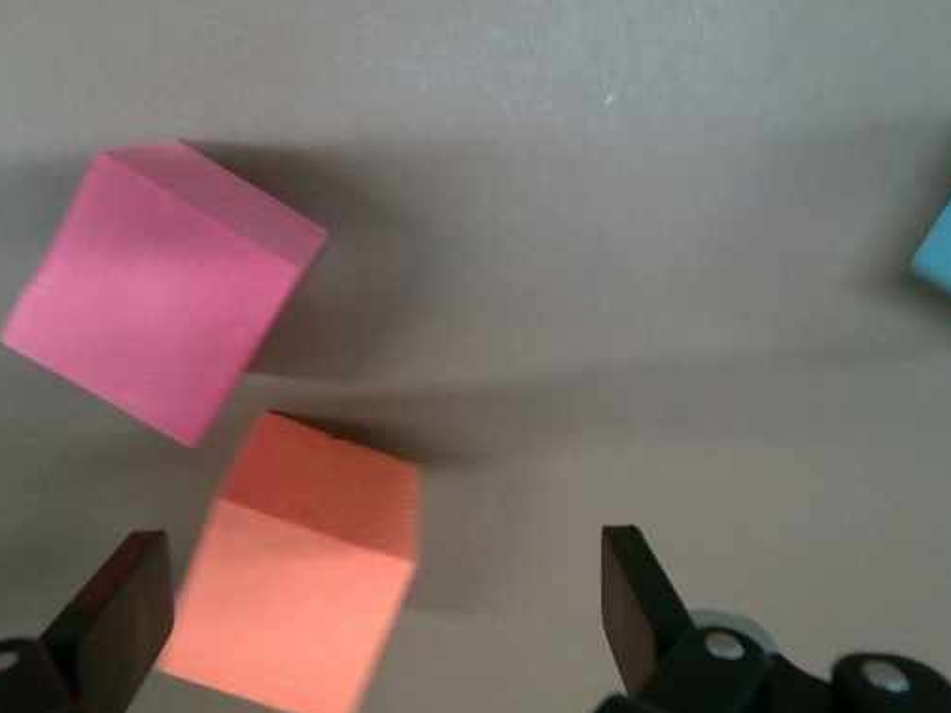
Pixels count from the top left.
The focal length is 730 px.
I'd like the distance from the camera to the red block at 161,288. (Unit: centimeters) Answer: 19.2 cm, roughly.
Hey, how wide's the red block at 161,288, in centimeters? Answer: 5.9 cm
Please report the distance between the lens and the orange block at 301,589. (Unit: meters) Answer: I'd say 0.214 m.
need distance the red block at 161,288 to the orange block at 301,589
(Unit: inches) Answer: Straight line: 3.8 in.
